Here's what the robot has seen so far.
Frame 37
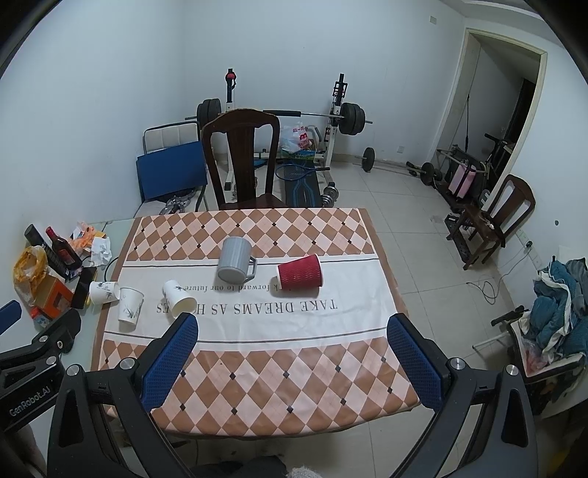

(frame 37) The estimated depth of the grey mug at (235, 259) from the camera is 0.56 m.
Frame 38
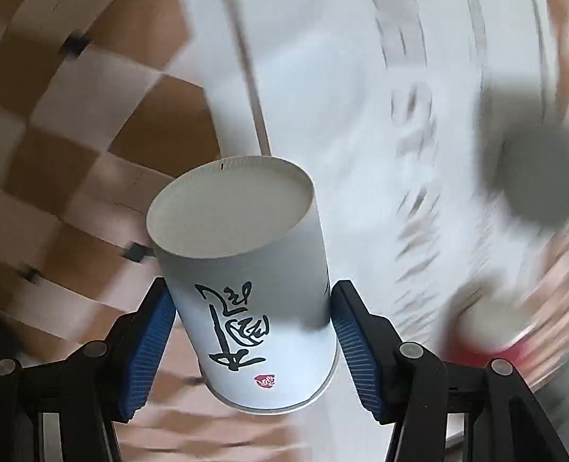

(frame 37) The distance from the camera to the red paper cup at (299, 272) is 0.55 m.
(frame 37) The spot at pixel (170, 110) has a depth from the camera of 1.43 m.
